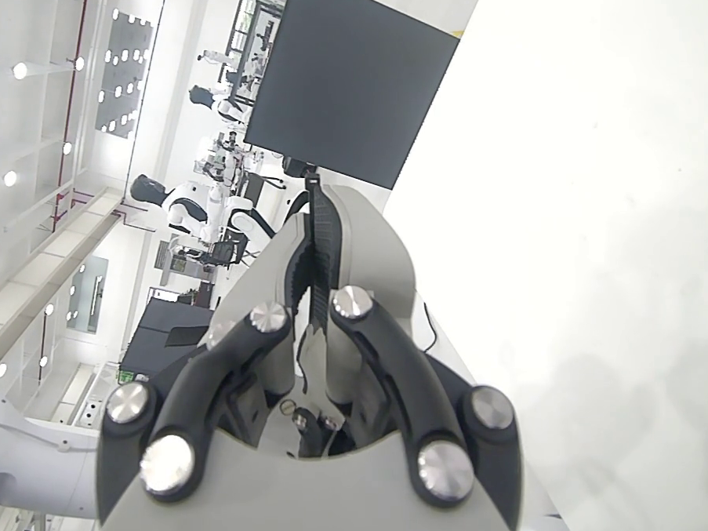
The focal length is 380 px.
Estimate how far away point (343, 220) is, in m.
0.113
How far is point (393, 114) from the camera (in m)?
1.627
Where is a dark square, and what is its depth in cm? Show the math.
Location: (354, 83)
Edges: (308, 163), (378, 3)
Apparent span = sqrt((378 - 308)^2 + (163 - 3)^2) = 175 px
True span ≈ 69.9 cm
Depth = focal length * true span / apparent span = 380 * 69.9 / 175 = 151.8 cm
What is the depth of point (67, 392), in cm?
596.9
